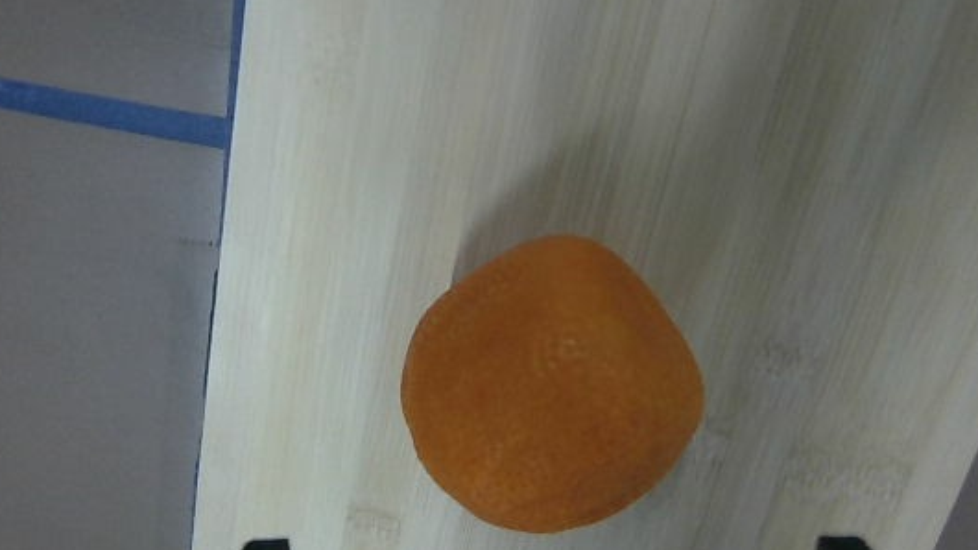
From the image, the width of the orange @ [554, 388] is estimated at 7.3 cm.
